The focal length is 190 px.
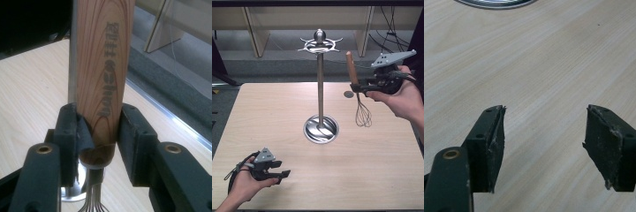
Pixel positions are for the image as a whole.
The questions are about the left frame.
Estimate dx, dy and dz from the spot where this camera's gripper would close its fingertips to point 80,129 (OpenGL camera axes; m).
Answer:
(-0.005, -0.004, 0.027)

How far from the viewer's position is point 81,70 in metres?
0.08

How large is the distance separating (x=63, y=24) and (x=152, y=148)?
162.0cm

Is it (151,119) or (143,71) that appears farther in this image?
(143,71)

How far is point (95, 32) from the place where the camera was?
0.256ft

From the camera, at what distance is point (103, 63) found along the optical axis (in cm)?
8.2

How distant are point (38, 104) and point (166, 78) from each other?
51.66 inches

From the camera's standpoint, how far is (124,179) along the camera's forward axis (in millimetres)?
399

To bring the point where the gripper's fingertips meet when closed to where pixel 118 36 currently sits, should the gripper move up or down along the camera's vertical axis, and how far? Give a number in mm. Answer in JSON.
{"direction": "up", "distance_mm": 35}

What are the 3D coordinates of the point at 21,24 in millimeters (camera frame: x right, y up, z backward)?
(-579, 563, -1251)

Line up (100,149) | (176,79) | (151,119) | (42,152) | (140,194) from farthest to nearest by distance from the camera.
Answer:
(176,79) > (151,119) > (140,194) > (100,149) > (42,152)

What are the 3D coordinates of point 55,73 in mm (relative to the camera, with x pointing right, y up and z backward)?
(-153, 97, -563)

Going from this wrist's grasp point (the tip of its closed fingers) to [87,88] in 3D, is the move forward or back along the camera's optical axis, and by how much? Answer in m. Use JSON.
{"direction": "back", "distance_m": 0.027}

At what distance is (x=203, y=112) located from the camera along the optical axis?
55.76 inches

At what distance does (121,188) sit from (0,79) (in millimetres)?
429

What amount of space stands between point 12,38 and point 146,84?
1.04m

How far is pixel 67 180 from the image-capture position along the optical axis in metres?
0.08

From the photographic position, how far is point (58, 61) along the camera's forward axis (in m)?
0.60

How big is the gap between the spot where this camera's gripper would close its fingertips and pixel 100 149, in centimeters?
2.3

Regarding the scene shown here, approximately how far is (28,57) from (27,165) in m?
0.60

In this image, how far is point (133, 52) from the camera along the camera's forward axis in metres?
1.77

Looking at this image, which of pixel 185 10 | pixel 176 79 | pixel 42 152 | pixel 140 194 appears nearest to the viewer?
pixel 42 152

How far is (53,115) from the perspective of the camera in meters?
0.47

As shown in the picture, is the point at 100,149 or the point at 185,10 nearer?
the point at 100,149

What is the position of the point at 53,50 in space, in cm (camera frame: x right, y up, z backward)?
(-17.9, 18.8, -63.6)

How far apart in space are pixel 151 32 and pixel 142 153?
175.6 cm

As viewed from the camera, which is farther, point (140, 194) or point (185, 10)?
point (185, 10)
